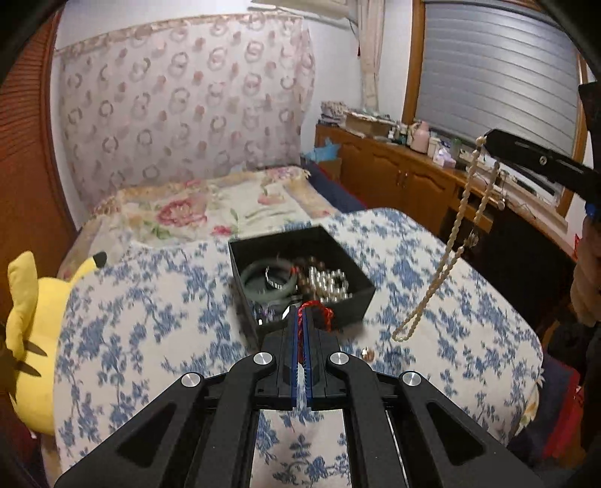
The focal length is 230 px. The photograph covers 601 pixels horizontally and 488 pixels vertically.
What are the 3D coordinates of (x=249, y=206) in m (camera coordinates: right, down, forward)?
(-0.238, -0.231, 1.052)

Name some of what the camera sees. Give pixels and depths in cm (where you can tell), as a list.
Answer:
- necklace (443, 264)
- small gold trinket (367, 353): 22.4 cm
- wooden dresser (405, 181): 138.2 cm
- blue floral bedspread (150, 320): 23.0 cm
- green bangle (258, 283)
- red cord bracelet (326, 312)

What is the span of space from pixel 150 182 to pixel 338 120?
5.825ft

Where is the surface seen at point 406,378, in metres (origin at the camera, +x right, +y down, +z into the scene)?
(0.036, 0.041, 0.063)

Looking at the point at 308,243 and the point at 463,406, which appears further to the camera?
the point at 308,243

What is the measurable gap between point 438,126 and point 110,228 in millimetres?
2254

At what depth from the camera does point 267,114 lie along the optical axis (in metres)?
1.781

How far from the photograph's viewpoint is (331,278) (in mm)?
279

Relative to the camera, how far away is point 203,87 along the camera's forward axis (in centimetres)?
139.0

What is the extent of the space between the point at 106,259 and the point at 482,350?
2.828ft

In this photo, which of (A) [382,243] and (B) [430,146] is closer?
(A) [382,243]

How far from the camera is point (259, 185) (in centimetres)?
123.7

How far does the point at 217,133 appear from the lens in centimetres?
170.0

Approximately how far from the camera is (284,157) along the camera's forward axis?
211.1cm

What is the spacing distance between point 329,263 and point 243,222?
70.3 centimetres

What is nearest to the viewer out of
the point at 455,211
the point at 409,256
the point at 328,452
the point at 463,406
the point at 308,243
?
the point at 328,452

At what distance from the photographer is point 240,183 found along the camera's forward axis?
1.255 meters

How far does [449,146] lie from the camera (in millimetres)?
1307
